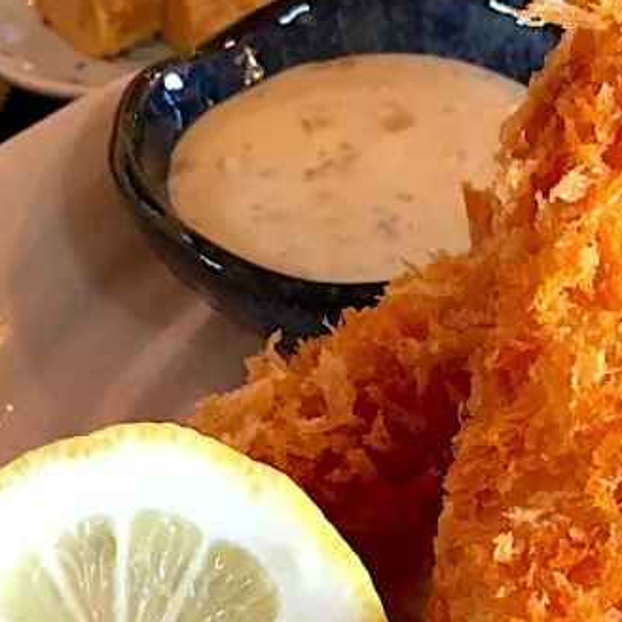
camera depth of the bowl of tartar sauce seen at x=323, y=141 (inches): 14
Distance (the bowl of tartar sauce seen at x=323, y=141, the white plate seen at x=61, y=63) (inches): 3
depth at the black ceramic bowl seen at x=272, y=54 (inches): 14
